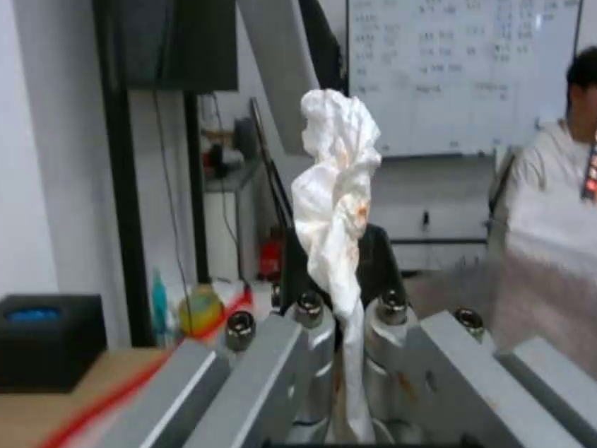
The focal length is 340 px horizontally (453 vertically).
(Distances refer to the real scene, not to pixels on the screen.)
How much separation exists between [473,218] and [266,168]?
179.2 centimetres

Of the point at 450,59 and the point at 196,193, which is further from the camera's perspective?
the point at 450,59

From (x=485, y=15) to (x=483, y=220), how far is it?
121.6 centimetres

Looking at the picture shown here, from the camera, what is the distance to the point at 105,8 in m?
0.68

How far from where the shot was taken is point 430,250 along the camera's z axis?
298.1cm

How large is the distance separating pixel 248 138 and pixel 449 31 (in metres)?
1.59

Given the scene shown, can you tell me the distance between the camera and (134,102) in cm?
96.1

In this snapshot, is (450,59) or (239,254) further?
(450,59)

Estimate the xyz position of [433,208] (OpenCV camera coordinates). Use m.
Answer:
(1.153, -0.099, 2.940)

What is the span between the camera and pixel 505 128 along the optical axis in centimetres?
267.0

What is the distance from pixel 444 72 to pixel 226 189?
1813 millimetres

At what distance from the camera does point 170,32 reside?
3.035 ft

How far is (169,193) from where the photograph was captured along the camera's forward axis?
3.918 feet

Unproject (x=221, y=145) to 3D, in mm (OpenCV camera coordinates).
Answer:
(-447, -342, 2013)

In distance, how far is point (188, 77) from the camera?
1.04 m

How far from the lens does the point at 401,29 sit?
2515mm

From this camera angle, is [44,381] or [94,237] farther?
[94,237]
